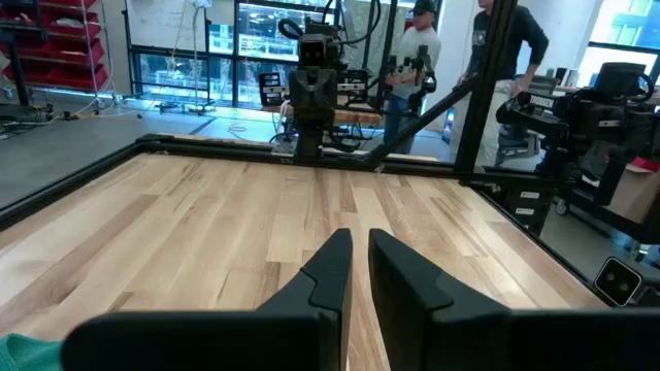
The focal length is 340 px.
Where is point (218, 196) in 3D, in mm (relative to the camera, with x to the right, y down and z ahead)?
(-206, 13, 600)

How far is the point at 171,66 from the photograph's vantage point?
13.306ft

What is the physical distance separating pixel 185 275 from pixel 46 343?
0.437 feet

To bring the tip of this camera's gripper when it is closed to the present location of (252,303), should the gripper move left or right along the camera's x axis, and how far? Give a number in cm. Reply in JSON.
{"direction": "left", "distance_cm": 9.4}

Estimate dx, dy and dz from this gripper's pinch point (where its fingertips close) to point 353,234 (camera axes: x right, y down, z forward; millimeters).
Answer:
(21, 51, 405)

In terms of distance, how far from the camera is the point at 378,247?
0.294 ft

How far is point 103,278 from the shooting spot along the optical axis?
35.0cm

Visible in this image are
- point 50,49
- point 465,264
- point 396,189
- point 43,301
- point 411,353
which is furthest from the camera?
point 50,49

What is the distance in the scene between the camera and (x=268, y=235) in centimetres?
49.1

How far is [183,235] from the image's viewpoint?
0.47 m

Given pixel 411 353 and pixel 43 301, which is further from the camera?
pixel 43 301

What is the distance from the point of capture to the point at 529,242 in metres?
0.55

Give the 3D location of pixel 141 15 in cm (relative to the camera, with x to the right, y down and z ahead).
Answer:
(-223.3, -202.5, 386.2)

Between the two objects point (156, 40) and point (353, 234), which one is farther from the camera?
point (156, 40)

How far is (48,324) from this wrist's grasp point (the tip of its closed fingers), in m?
0.32

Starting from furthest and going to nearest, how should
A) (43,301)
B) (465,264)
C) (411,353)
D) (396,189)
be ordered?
(396,189), (465,264), (43,301), (411,353)

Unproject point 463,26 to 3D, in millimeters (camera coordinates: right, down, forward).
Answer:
(1470, -1831, 3726)

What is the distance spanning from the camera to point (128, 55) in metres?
4.01

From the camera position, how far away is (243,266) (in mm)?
409

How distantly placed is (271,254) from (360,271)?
0.390 feet

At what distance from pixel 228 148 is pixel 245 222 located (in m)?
0.37

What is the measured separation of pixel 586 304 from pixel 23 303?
60.0 centimetres

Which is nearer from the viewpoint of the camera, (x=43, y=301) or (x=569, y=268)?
(x=43, y=301)

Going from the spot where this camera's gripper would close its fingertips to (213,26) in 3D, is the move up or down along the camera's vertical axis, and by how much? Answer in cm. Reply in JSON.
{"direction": "up", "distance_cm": 192.7}

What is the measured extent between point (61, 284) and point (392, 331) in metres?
0.39

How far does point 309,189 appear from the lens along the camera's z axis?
0.68 metres

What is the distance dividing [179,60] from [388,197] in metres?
4.20
